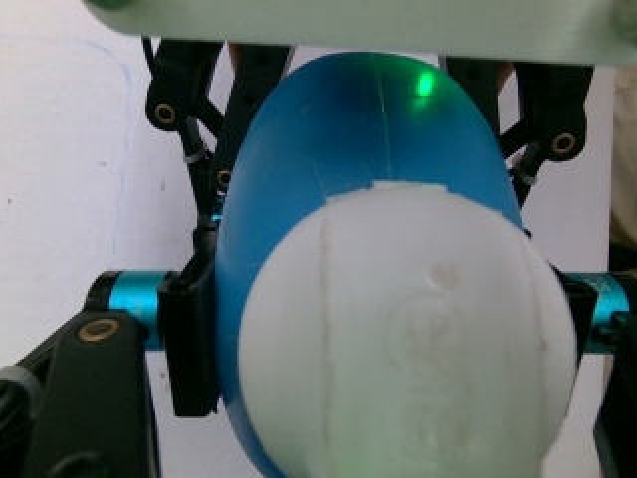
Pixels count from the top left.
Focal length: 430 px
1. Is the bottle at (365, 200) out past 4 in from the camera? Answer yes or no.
no
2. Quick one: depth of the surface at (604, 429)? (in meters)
0.073 m
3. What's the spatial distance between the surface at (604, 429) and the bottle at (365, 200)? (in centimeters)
5.7 cm
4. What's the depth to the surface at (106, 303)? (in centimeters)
8.3 cm
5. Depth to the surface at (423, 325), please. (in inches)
2.2 in
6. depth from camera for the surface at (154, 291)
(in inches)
3.3 in
